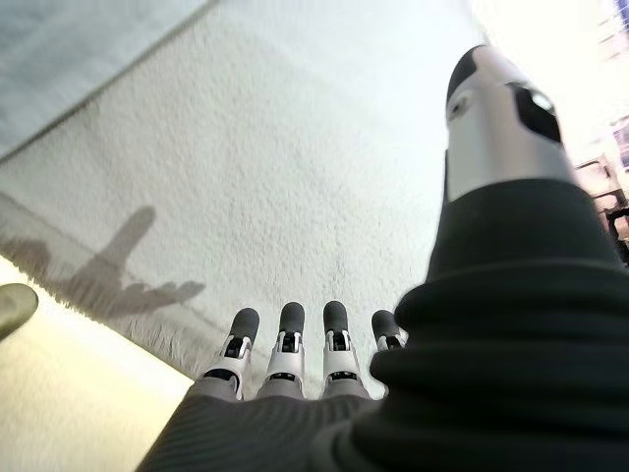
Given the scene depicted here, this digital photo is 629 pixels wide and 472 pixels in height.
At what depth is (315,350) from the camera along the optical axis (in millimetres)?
357

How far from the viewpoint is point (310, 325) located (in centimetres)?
34.8

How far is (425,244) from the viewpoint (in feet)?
1.266

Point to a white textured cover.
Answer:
(295,176)

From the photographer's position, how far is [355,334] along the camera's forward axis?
36.8 cm

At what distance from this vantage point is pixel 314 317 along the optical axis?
1.135 feet
